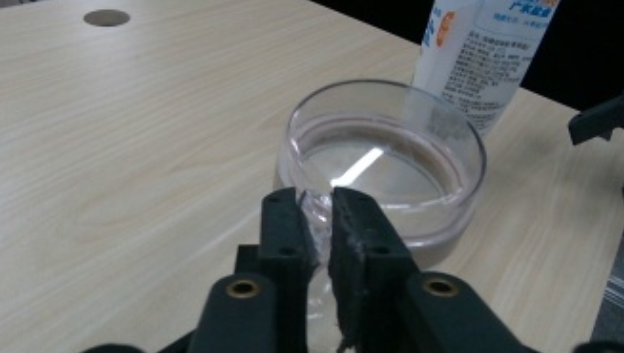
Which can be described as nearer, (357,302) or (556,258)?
(357,302)

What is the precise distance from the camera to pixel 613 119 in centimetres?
32.7

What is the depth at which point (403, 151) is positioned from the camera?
0.610 feet

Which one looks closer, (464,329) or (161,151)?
(464,329)

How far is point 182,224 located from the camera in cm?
24.6

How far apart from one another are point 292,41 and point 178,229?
0.300 metres

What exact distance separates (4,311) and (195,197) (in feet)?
0.392

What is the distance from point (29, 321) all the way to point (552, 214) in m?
0.327

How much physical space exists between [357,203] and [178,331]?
0.139 meters

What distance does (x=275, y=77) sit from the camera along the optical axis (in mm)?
404

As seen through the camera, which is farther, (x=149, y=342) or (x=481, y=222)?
(x=481, y=222)

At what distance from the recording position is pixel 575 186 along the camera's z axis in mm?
327

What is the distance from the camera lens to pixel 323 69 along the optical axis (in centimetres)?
42.7

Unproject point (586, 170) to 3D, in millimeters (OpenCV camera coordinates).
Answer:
(217, -4, 343)

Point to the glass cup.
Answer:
(390, 159)

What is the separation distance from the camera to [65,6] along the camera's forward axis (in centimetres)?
46.6

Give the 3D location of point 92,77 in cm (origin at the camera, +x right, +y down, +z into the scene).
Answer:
(-19.7, -8.9, 35.8)

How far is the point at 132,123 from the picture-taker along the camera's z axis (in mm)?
316
